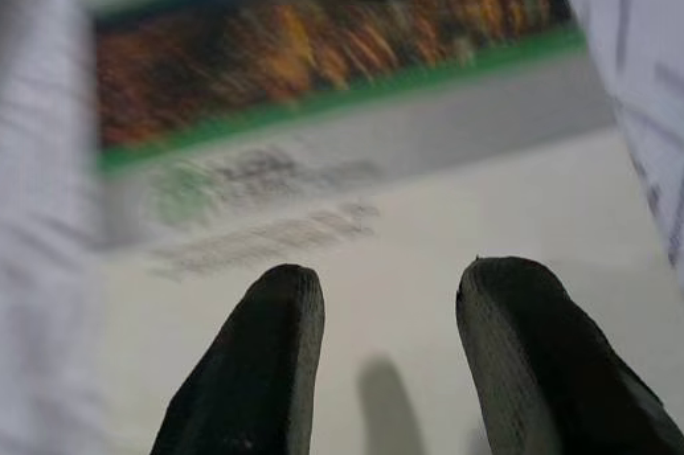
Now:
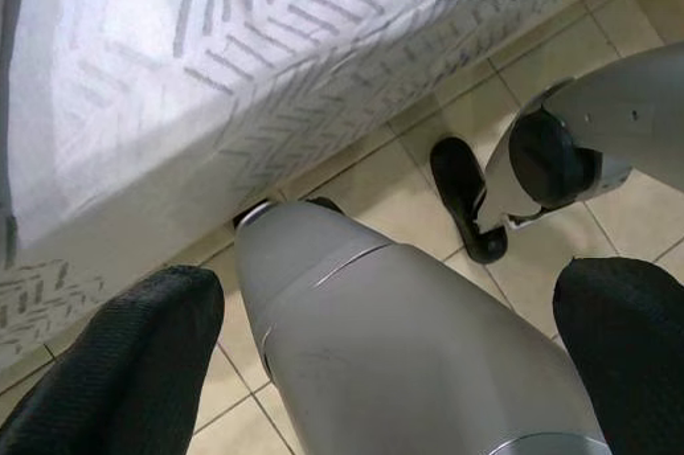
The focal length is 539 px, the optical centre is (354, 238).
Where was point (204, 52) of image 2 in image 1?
out of view
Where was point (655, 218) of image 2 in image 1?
out of view
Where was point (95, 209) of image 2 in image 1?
out of view
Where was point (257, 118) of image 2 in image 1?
out of view
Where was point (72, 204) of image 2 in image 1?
out of view
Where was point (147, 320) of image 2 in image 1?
on the gripper
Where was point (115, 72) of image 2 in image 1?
out of view
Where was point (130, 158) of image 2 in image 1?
out of view
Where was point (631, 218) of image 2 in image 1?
out of view
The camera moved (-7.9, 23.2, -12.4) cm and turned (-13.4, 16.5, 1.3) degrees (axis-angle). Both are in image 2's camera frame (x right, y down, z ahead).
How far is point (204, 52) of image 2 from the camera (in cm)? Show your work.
In image 1: out of view, so can't triangulate
Estimated depth ≈ 27.7 cm
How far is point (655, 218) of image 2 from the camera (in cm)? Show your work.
In image 1: out of view, so can't triangulate
Estimated depth ≈ 78.3 cm
